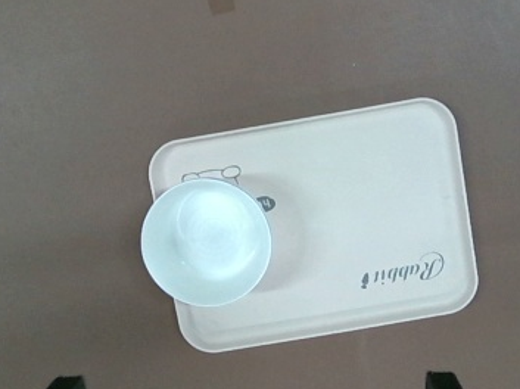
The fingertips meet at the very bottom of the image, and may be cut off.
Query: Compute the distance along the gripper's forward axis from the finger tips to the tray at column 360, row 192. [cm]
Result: 40.9
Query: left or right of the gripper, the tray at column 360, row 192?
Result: right
